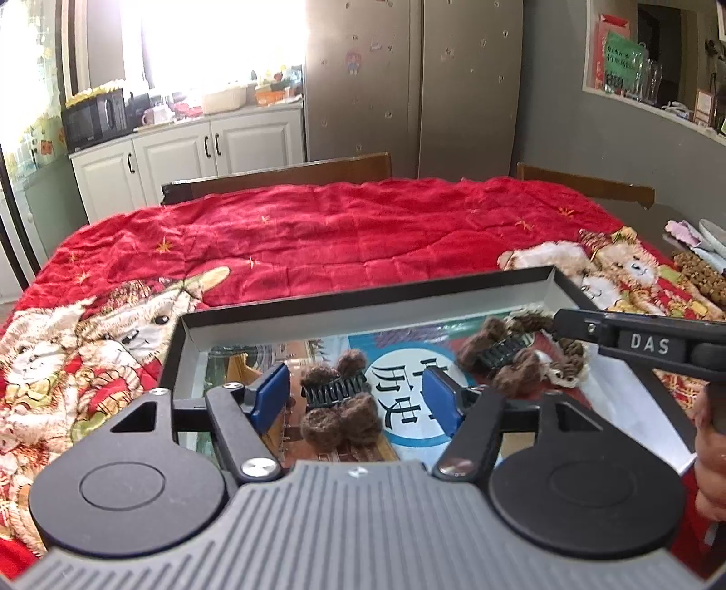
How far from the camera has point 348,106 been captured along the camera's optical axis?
3.766 ft

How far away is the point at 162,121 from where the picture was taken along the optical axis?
1.38 meters

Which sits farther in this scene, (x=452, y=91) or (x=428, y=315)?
(x=452, y=91)

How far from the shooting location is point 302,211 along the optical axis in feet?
1.42

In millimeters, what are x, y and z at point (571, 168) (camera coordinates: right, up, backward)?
(833, 470, -1080)

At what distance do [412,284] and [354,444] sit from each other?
125 millimetres

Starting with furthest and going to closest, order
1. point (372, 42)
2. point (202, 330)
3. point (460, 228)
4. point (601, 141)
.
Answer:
point (372, 42), point (601, 141), point (460, 228), point (202, 330)

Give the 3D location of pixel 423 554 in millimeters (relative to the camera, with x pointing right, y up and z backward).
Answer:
(9, -39, -38)

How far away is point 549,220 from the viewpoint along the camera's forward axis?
42.7 centimetres

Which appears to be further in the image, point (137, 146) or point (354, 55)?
point (137, 146)

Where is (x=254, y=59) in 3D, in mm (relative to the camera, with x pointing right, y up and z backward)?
(-611, 1336, -1579)

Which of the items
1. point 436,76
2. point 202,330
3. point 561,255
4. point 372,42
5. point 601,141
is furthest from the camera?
point 436,76

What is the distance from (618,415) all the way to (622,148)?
1086 mm

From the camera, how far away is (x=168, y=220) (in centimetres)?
41.2

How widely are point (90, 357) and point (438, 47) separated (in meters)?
1.40

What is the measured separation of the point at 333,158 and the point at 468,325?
114.7 centimetres

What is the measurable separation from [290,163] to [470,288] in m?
1.51

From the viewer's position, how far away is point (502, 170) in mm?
1385

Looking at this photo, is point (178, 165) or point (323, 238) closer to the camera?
point (323, 238)

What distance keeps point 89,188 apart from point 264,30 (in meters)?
1.35

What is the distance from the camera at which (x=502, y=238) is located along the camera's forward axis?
387 millimetres

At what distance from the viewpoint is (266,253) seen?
361 mm

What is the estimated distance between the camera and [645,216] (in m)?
0.54
